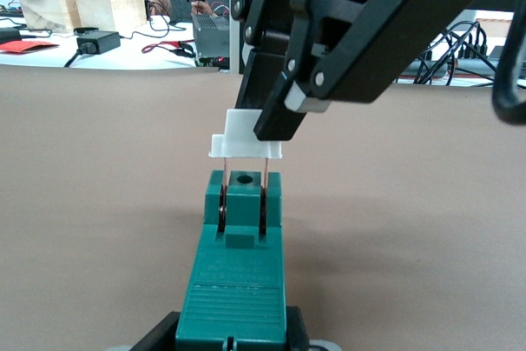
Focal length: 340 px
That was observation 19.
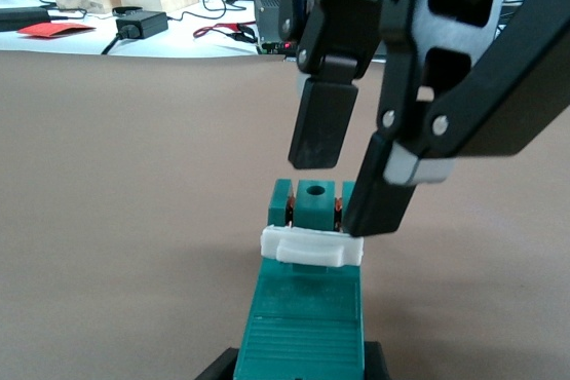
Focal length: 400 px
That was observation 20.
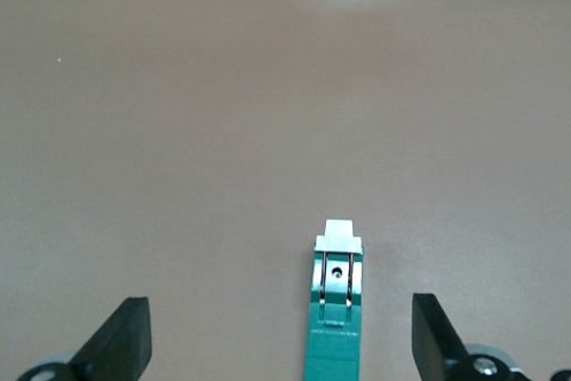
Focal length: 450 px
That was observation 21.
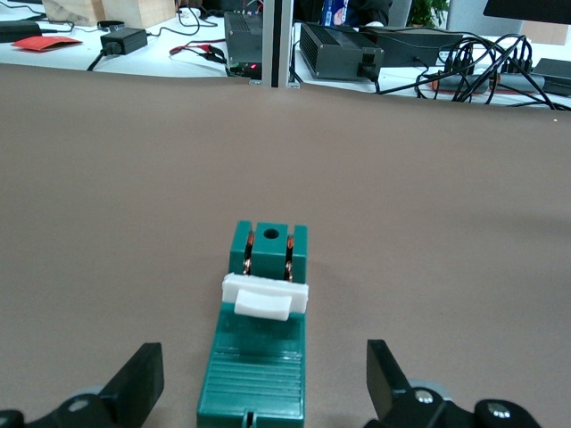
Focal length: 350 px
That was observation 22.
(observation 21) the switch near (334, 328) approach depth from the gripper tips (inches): 7
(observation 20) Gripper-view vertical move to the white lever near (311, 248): up
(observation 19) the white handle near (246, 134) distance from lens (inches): 7
